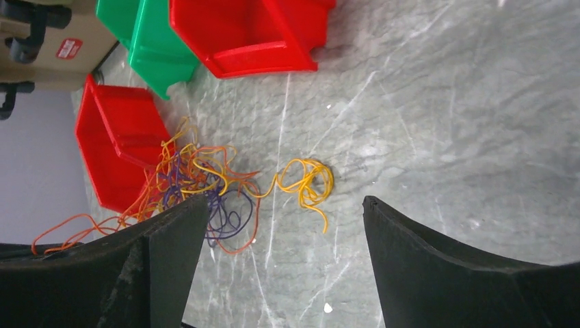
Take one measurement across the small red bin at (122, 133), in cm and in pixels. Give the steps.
Physical size ≈ 17.6 cm
Opposite edges: (103, 207), (133, 87)
Size in the image = sqrt((133 - 103)^2 + (207 - 87)^2) = 124 px
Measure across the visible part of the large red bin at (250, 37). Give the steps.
Physical size ≈ 12.5 cm
Opposite edges: (181, 38), (325, 38)
Size in the image = 325 - 181 = 144 px
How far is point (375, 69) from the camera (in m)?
0.221
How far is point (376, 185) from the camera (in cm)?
22.9
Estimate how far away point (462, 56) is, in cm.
18.4
